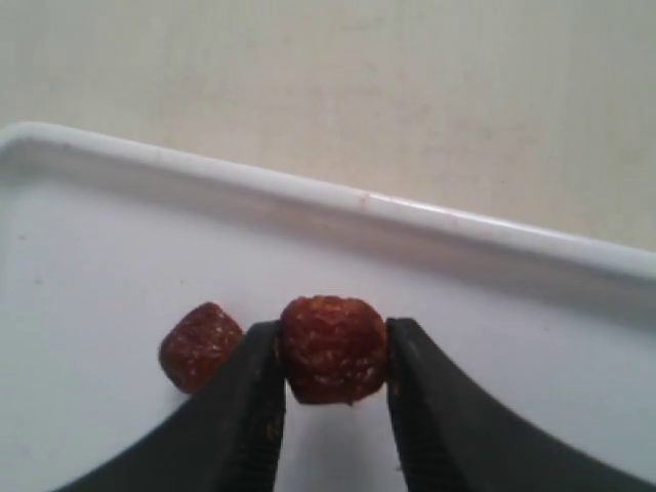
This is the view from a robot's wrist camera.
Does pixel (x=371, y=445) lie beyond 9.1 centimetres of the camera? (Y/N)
Y

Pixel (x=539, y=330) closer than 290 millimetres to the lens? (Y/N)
Y

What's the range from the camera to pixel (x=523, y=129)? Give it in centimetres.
15 centimetres

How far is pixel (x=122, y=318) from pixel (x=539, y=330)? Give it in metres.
0.14 metres

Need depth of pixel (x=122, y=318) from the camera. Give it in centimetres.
18 centimetres

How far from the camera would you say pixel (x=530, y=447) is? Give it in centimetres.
7 centimetres

